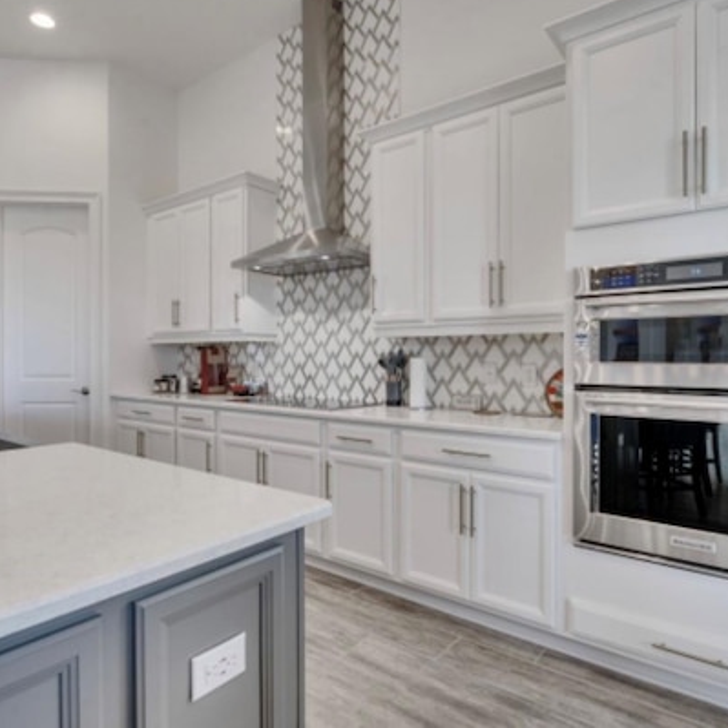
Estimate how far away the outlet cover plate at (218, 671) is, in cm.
97.6
